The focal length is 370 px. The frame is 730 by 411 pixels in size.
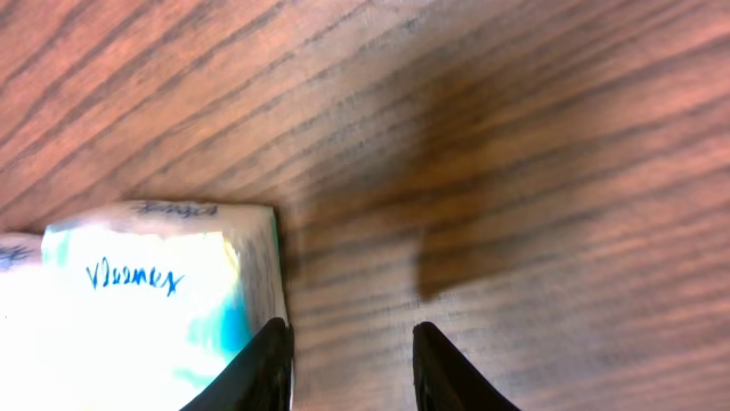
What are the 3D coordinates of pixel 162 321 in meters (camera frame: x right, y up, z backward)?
(-0.050, -0.029, -0.091)

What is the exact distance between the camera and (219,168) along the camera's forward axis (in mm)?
104

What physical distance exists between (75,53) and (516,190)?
0.403ft

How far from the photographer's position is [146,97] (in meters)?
0.101

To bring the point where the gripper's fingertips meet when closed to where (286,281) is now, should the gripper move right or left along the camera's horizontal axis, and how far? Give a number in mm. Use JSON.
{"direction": "left", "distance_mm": 23}

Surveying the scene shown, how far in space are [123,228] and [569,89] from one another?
112 millimetres

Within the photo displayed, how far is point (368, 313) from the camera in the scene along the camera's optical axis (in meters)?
0.112

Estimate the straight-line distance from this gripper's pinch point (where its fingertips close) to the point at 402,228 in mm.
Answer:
31

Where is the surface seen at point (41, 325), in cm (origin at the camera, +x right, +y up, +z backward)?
(-9.6, -3.6, -11.0)

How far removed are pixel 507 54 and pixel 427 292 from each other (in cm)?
6.5

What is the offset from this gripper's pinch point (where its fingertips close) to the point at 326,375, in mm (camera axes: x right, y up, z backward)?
(-11, -22, -27)

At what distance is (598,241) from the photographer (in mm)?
94

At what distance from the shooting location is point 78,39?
9.9 centimetres

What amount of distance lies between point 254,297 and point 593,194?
3.49 inches

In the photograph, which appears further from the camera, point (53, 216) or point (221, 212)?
point (53, 216)

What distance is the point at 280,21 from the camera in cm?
8.9

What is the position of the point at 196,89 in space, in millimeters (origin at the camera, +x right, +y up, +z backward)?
(-44, 30, -98)

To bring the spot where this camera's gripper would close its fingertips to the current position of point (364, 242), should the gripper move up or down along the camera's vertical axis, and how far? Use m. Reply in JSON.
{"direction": "up", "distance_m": 0.024}

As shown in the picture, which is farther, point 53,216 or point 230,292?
point 53,216

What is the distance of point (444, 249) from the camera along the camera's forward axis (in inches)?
3.98

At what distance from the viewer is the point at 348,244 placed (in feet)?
0.345

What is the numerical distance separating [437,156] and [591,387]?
0.273 ft

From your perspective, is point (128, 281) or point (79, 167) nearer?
point (128, 281)

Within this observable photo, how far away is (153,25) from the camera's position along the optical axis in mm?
94

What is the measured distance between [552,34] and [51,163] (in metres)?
0.143
